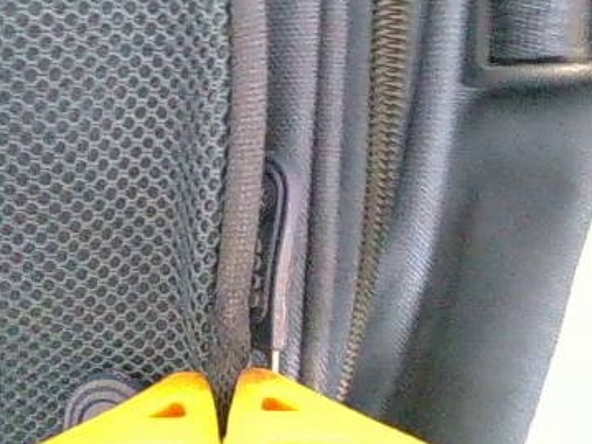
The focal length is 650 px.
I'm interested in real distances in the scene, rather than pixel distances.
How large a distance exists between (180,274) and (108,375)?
2.1 centimetres

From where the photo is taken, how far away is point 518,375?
123 mm

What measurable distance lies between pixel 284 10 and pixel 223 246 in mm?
39

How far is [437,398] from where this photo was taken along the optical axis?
12.6 cm

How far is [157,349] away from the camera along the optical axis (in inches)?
4.19

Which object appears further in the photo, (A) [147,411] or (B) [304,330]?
(B) [304,330]

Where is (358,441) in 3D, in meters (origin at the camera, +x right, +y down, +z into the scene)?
(0.007, 0.024, 0.074)

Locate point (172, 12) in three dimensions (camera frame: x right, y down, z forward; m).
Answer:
(-0.019, -0.032, 0.096)

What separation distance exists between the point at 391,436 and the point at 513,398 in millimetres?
56

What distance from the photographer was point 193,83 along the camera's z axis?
98mm

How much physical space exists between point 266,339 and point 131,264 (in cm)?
2.5

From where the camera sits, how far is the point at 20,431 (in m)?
0.107

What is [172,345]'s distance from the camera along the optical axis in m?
0.106

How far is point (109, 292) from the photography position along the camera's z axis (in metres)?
0.104

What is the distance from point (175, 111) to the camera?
0.326 feet

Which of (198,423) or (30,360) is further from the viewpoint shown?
(30,360)

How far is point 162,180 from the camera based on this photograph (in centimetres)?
10.2

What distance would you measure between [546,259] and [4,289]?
95 mm

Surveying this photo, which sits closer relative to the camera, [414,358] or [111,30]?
[111,30]

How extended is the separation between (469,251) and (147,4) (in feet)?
0.243

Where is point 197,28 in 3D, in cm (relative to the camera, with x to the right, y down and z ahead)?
(-1.5, -3.0, 9.6)
